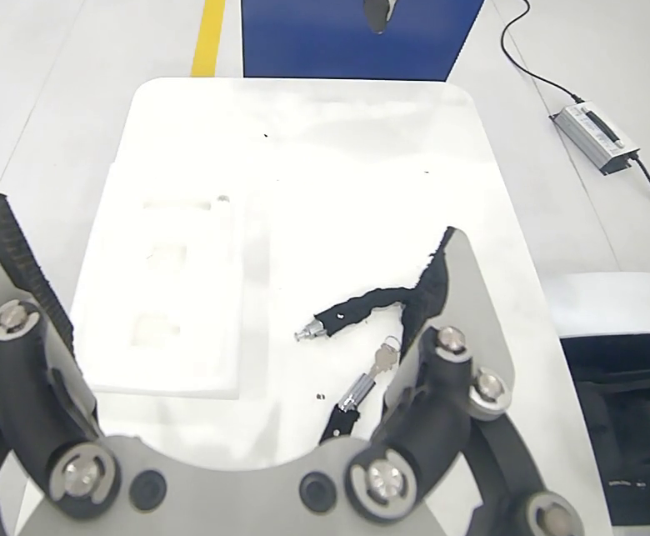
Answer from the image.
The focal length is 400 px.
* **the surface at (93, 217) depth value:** 1.140 m.
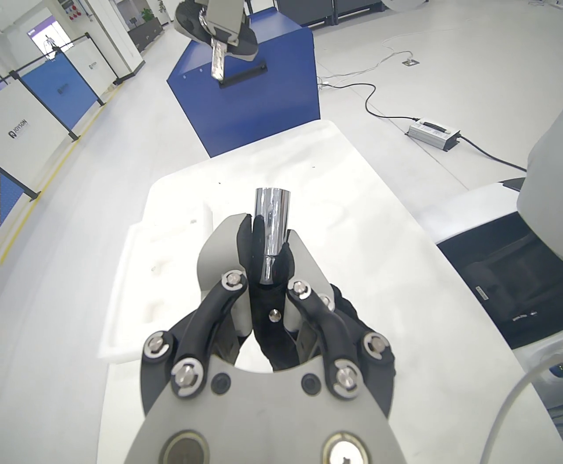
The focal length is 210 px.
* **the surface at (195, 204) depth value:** 0.491 m.
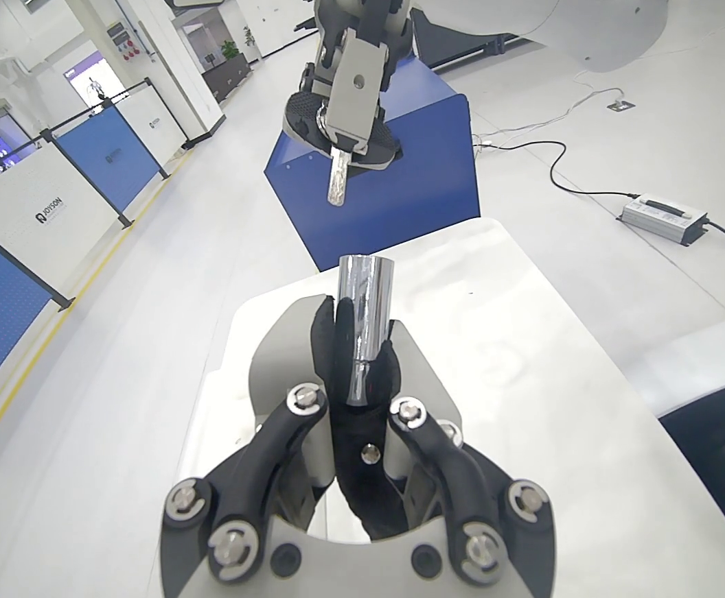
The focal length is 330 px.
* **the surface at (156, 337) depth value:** 1.949 m.
